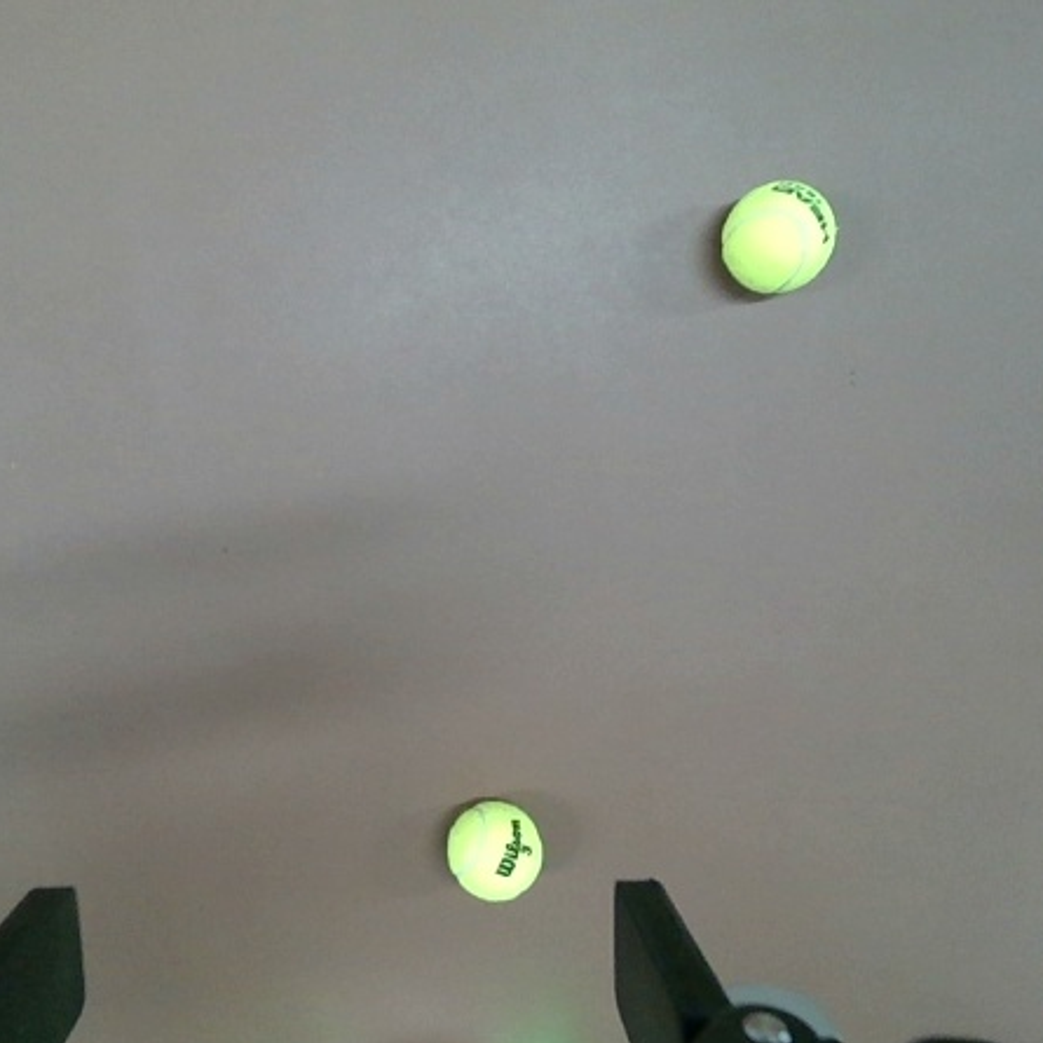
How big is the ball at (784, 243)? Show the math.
Real size ≈ 6.8 cm
Edges: (740, 199), (816, 275)
Size in pixels = sqrt((816 - 740)^2 + (275 - 199)^2) = 107 px
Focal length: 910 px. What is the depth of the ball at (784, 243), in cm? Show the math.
Distance from the camera = focal length * real size / size in pixels = 910 * 6.8 / 107 = 57.8 cm
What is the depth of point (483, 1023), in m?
0.724
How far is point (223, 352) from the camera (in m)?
0.605
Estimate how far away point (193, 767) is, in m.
0.670
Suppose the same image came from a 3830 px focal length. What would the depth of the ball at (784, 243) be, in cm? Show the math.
Distance from the camera = focal length * real size / size in pixels = 3830 * 6.8 / 107 = 243.4 cm
